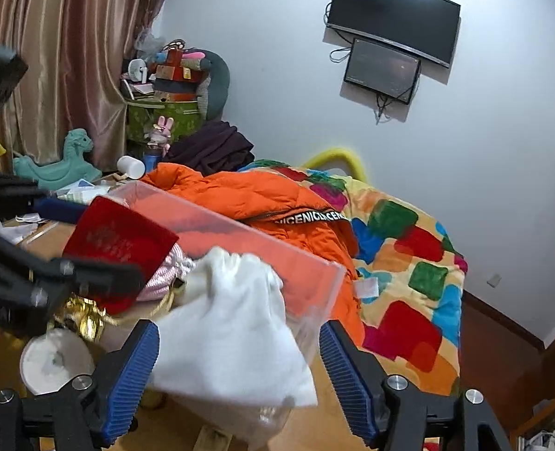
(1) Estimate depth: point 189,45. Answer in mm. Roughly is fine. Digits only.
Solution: 1759
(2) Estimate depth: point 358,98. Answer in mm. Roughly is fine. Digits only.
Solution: 1532
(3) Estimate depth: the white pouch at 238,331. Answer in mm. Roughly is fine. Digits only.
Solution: 135
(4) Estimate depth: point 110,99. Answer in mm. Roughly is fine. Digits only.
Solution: 1564
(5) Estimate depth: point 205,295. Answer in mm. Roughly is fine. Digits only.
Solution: 153
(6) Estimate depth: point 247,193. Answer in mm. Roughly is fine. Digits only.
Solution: 428
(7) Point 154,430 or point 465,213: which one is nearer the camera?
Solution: point 154,430
